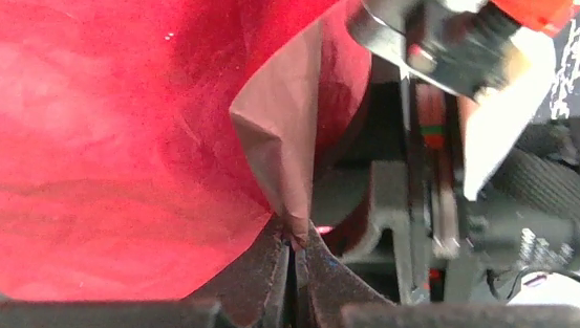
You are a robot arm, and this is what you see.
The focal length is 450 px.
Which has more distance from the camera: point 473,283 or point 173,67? point 173,67
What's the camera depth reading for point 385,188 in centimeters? 13.8 cm
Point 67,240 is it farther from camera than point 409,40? yes
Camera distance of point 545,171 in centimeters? 14.9 cm
